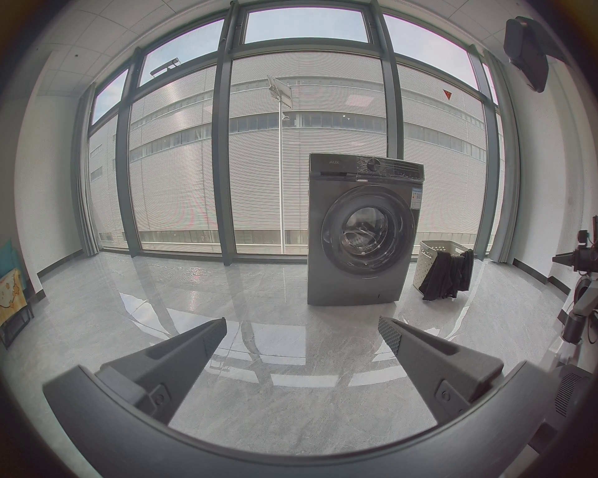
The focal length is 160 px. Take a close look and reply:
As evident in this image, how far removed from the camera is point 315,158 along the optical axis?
0.663m

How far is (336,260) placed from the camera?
777 millimetres

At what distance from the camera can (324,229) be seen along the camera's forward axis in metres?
0.732

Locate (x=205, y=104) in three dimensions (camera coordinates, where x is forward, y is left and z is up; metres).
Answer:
(1.113, 0.871, 1.268)

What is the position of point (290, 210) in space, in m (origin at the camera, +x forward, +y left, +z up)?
(1.410, 0.072, 0.252)

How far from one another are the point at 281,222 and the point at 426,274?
1.209 meters

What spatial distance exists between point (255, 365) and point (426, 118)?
7.205ft

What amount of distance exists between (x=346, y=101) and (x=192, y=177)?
1561mm

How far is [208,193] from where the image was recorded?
1.385m

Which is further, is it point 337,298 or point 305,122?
point 305,122

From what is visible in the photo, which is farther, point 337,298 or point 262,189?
point 262,189

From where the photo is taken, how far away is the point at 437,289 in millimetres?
792

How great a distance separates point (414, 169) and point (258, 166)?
115.5 centimetres

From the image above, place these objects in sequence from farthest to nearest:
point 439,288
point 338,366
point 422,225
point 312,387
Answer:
point 422,225
point 439,288
point 338,366
point 312,387

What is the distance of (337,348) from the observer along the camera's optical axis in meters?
0.646

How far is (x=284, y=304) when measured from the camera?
0.951m

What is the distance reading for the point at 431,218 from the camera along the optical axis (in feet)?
4.462

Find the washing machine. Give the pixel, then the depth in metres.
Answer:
(365,230), 0.834 metres
